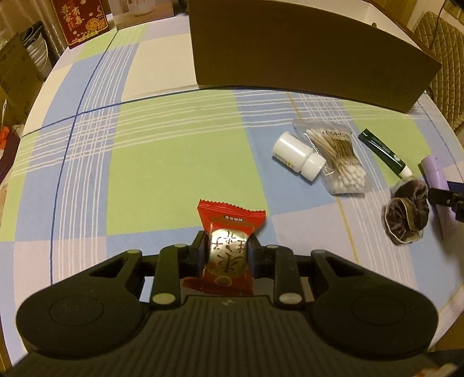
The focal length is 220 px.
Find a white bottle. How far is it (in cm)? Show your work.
Pixel: (298, 156)
Edge pixels: (290, 167), (306, 144)
Size in pixels = sqrt((306 - 290)^2 + (167 - 144)^2) = 28 px
Real size ≈ 2.5 cm
Distance = focal length * real size / size in pixels = 220 * 2.5 / 28 = 19.6 cm
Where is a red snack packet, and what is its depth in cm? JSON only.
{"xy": [229, 224], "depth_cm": 14.2}
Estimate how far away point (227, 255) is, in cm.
13.1
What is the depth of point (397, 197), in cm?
17.1
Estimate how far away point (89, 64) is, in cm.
28.5
